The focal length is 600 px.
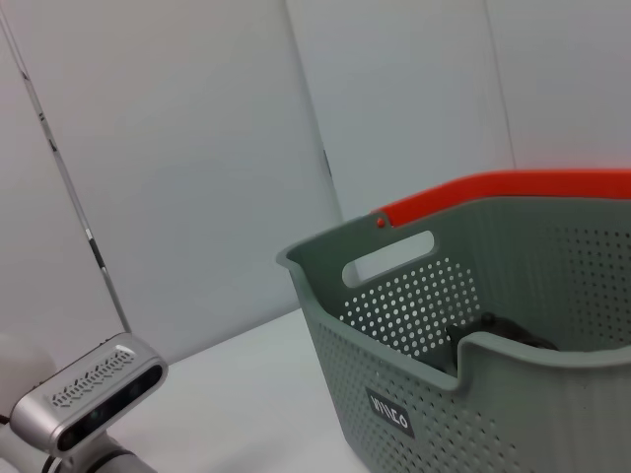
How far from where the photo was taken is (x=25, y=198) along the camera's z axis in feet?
2.663

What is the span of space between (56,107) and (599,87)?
2.176 ft

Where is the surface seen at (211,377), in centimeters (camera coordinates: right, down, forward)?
(-14.9, 18.9, 81.4)

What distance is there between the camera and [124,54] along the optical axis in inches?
32.60

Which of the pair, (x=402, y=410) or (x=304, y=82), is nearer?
(x=402, y=410)

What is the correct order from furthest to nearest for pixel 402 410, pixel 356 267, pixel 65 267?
pixel 356 267 → pixel 65 267 → pixel 402 410

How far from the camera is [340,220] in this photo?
1002 mm

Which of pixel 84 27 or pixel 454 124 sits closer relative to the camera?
pixel 454 124

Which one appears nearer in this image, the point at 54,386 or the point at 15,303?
the point at 54,386

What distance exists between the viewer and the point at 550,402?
0.882 feet

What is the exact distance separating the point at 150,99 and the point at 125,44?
77 mm

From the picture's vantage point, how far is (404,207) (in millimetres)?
617

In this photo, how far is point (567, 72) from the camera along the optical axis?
1.731 ft

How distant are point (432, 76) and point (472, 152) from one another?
0.100m

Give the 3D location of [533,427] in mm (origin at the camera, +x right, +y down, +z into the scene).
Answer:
(101, 89, 286)

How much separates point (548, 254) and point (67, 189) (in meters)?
0.627

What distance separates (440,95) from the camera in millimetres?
683

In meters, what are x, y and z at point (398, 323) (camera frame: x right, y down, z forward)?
(0.081, 0.089, 0.624)

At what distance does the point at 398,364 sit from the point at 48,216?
0.633 meters

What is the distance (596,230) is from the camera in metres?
0.532

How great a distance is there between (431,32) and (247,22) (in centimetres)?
33.5

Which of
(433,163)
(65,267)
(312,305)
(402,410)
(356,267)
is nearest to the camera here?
(402,410)

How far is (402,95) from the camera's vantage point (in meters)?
0.739
